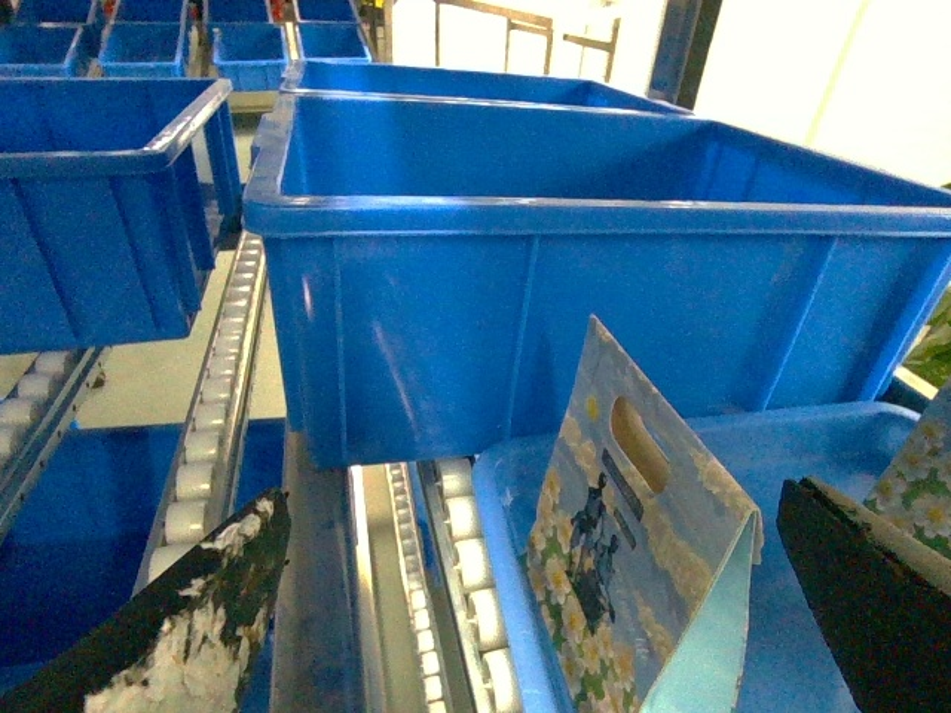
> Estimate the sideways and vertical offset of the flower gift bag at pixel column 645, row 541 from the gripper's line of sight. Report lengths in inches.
2.0 inches right and 3.9 inches down.
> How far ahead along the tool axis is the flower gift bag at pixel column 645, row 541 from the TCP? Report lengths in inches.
3.4 inches.
